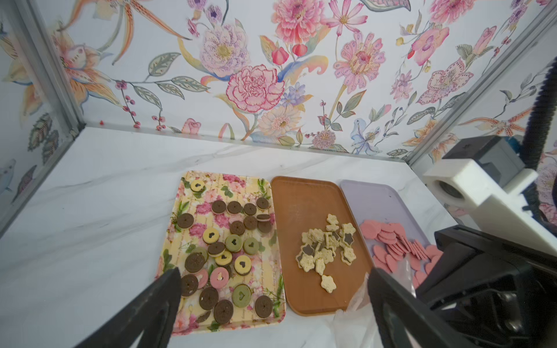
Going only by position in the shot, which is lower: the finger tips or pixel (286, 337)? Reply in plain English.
Pixel (286, 337) is lower in the shot.

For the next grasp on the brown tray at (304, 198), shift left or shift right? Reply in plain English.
Compared with the jaws, the brown tray at (304, 198) is off to the right.

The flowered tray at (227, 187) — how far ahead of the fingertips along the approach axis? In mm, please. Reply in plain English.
Ignoring sideways offset, the flowered tray at (227, 187) is ahead of the fingertips along the tool axis by 346 millimeters.

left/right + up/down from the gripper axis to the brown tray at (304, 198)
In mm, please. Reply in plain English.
In the gripper frame, pointing the fingers straight at the brown tray at (304, 198) calls for a shift of 78 millimeters right and 216 millimeters down.

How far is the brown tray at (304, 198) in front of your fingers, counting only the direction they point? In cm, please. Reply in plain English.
The gripper's remaining advance to be level with the brown tray at (304, 198) is 37.6 centimeters.

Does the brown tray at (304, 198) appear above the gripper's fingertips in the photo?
Yes.

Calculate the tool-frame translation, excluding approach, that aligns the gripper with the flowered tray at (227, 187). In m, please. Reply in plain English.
Aligning the claw with the flowered tray at (227, 187) in the gripper's own frame takes 0.119 meters left and 0.165 meters down.

